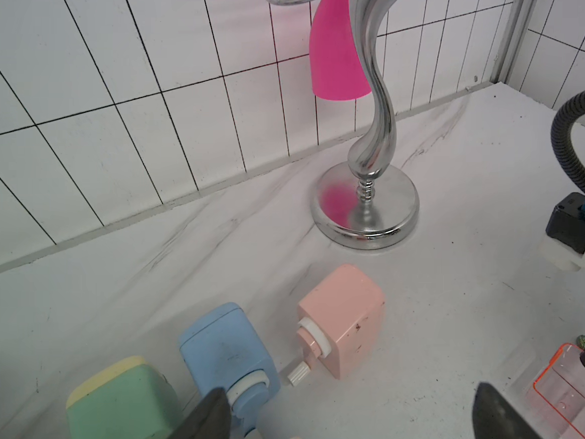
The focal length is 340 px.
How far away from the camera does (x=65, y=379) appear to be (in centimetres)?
34.7

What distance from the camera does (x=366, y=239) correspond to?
0.399m

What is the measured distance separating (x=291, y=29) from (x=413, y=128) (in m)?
0.258

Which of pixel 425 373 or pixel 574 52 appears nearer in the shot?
pixel 425 373

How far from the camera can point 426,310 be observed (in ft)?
1.142

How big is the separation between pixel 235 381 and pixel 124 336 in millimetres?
170

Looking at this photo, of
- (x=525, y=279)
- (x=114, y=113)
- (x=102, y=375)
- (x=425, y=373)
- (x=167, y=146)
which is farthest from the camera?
(x=167, y=146)

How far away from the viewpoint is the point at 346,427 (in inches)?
11.39

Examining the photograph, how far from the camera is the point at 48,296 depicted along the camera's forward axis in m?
0.410

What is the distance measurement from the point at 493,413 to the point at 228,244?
376mm

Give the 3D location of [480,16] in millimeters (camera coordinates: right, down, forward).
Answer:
(351, -354, 575)

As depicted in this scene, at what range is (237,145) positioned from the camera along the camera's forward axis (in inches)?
20.05

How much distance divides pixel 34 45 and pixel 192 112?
0.155m

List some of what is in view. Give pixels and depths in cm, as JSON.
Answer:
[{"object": "pink sharpener", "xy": [347, 317], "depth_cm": 27.0}, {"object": "blue sharpener", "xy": [224, 347], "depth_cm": 26.6}]

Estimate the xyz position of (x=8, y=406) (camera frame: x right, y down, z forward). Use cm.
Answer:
(-24.4, 15.2, 33.8)

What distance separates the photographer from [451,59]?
605mm

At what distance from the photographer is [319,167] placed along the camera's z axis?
513 millimetres

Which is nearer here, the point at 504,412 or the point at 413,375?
the point at 504,412
